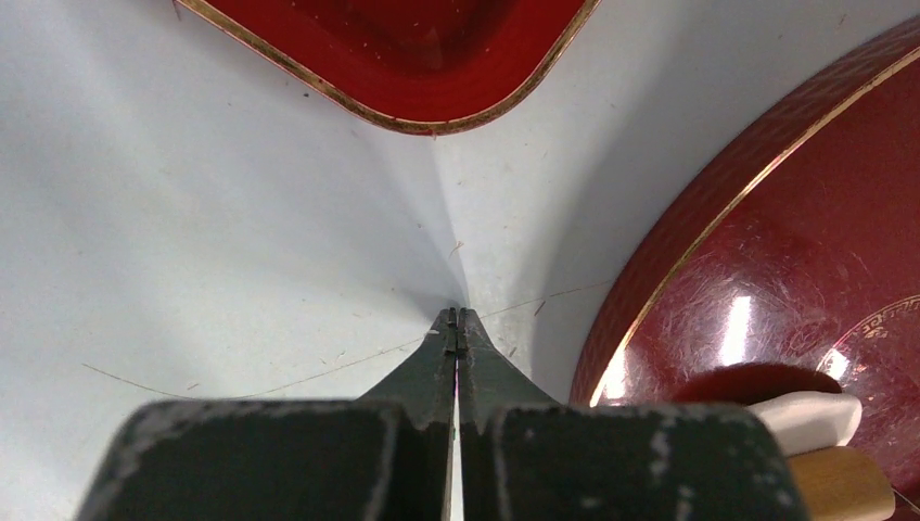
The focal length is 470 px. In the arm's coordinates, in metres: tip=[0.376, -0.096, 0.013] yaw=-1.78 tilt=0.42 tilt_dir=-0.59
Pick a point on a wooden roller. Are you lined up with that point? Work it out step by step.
Wooden roller: at (841, 482)
Spot straight below the gripper: (457, 317)
Gap right in the image: about 0.149 m
Gap up in the image: about -0.077 m
Image right, in the arm's axes = (cos(yaw), sin(yaw)) = (cos(-1.78), sin(-1.78)) = (-0.208, -0.978)
Image up, in the arm's axes = (-sin(yaw), cos(yaw)) = (0.978, -0.208)
Move = gap right * image right + gap up * image up = 0.149 * (-0.208, -0.978) + (-0.077) * (0.978, -0.208) = (-0.106, -0.130) m
Target = tip + move = (0.376, -0.096) + (-0.106, -0.130) = (0.270, -0.226) m
Distance to move = sqrt((-0.106)^2 + (-0.130)^2) = 0.168 m
Lined up (within 0.02 m)? 0.168 >= 0.02, so no
